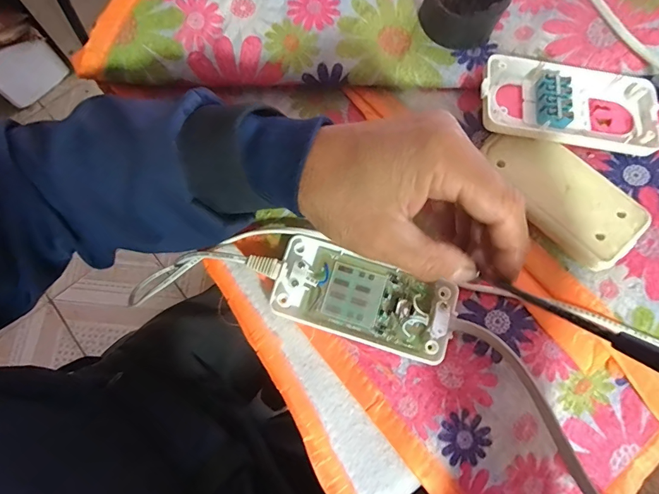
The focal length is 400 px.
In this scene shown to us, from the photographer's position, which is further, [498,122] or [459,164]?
[498,122]

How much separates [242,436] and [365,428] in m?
0.292

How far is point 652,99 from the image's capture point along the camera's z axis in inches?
11.87

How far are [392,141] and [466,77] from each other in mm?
161

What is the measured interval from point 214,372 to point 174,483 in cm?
24.2

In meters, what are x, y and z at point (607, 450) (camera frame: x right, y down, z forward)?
(0.187, 0.138, 0.280)

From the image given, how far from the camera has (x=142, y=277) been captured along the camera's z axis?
3.755 ft

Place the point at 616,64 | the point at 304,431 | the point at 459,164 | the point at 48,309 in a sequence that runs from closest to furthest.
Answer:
1. the point at 459,164
2. the point at 304,431
3. the point at 616,64
4. the point at 48,309

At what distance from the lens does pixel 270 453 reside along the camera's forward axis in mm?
518

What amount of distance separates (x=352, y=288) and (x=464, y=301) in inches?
3.19

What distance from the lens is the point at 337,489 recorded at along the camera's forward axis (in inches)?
9.91

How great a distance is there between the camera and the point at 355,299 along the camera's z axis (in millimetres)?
283

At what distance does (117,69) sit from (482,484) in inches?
15.32

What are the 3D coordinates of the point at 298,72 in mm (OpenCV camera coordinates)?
(-24, -132, 300)

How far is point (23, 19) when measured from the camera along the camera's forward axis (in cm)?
108.8

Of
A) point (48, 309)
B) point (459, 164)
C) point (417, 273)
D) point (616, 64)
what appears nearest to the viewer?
point (459, 164)

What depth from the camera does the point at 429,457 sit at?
10.11 inches

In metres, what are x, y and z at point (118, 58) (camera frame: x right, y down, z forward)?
(-0.158, -0.141, 0.287)

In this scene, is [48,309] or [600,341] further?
[48,309]

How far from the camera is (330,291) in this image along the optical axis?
28.3cm

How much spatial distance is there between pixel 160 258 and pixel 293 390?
0.989m

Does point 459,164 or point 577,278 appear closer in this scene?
point 459,164

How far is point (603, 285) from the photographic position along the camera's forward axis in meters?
0.281
